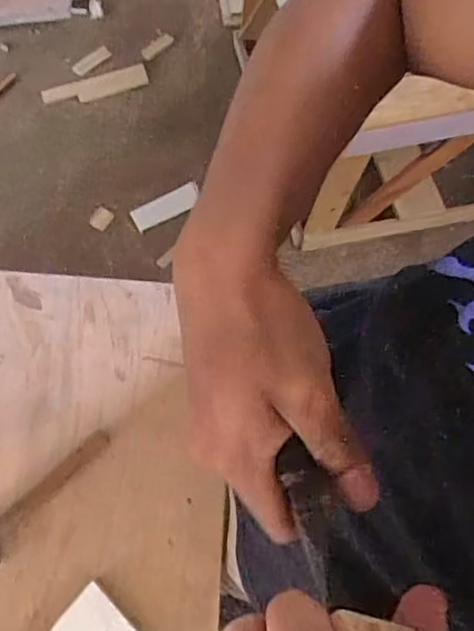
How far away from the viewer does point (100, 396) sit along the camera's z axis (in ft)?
2.23

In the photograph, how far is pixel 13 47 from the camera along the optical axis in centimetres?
171.2

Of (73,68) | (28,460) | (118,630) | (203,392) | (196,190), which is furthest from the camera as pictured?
(73,68)

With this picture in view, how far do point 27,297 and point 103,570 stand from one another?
0.33 meters

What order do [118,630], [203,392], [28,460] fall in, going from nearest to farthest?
[203,392]
[118,630]
[28,460]

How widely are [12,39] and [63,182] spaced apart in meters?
0.54

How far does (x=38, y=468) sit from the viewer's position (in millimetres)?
672

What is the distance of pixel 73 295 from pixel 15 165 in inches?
42.62

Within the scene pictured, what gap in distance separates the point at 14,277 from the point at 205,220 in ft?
1.64

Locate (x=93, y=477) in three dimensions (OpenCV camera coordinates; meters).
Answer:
(-0.167, 0.183, 0.663)

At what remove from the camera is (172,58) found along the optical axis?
1.60m

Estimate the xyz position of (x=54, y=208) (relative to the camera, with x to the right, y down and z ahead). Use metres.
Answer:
(-0.554, -0.327, 1.664)

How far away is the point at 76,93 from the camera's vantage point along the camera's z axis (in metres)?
1.71

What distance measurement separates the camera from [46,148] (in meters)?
1.65

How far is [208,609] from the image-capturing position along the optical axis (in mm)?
652

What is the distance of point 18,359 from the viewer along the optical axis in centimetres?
69.0

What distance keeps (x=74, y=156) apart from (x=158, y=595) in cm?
135.5

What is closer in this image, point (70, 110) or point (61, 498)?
point (61, 498)

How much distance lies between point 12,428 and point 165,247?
95.2cm

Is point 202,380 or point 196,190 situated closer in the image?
point 202,380

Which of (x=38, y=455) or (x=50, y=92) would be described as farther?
(x=50, y=92)

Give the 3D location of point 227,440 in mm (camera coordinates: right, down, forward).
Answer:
(-6, 56, 272)

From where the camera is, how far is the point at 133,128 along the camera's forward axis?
5.569 ft
